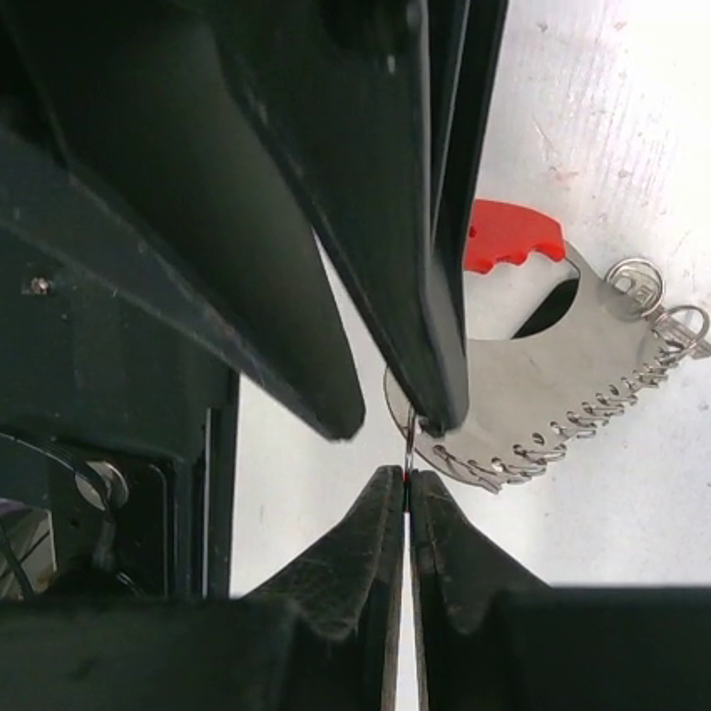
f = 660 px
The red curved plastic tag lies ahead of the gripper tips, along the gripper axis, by 0.13 meters.
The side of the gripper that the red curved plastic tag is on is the right.
